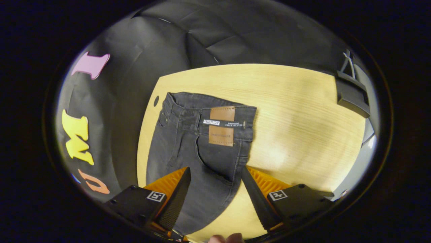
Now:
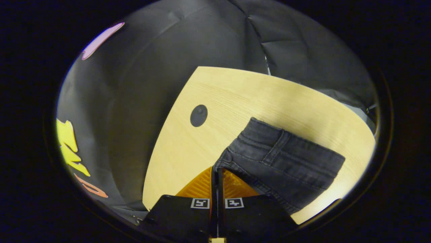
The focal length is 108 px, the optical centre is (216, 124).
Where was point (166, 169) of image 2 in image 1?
[146, 142]
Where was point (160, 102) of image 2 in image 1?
[141, 102]
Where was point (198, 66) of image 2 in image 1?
[160, 77]
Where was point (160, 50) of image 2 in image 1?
[136, 71]
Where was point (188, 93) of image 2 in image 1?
[155, 93]
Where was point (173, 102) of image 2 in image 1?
[148, 101]
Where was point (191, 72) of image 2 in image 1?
[156, 81]
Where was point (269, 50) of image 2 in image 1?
[214, 52]
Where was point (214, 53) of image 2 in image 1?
[169, 66]
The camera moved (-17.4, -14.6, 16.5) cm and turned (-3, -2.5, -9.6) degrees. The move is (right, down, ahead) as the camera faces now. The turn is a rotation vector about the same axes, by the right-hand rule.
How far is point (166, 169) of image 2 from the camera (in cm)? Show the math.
Same point in image 1: (146, 142)
Lens distortion: too large to triangulate
Depth by eye ≈ 29.7 cm
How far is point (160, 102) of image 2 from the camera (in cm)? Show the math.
Same point in image 1: (141, 102)
Lens distortion: too large to triangulate
Depth by eye ≈ 32.7 cm
